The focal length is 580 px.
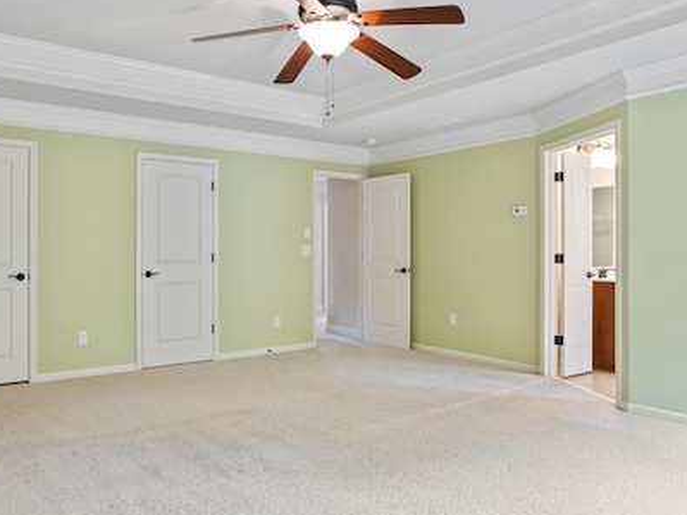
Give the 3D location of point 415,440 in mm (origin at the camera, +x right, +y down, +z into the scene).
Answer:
(427, 1109, 3644)

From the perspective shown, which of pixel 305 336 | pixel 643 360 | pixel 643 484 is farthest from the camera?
pixel 305 336

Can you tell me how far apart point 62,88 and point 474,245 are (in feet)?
13.7

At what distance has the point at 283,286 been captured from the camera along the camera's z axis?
6564mm

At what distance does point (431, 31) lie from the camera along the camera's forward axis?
3.98 metres

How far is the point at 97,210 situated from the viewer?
5.13 meters

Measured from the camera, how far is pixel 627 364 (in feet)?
14.7

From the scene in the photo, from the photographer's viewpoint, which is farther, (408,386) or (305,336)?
(305,336)

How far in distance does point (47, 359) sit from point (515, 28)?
4508 mm

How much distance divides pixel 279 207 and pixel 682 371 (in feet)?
13.1

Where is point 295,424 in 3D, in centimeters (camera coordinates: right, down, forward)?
(-33, 111, 389)

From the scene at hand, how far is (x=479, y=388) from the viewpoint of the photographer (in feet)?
16.4

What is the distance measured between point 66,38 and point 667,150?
4231mm

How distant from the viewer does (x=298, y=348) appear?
21.9 ft

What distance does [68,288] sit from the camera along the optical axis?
16.3ft

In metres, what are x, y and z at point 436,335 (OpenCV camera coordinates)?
(1.00, 0.85, 6.60)

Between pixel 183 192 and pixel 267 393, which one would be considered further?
pixel 183 192

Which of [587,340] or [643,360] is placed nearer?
[643,360]

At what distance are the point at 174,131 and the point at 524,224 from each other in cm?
349

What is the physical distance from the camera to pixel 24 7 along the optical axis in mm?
3356

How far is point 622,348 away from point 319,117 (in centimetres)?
334

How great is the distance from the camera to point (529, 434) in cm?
383

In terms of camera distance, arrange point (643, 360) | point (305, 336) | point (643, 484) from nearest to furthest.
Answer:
1. point (643, 484)
2. point (643, 360)
3. point (305, 336)
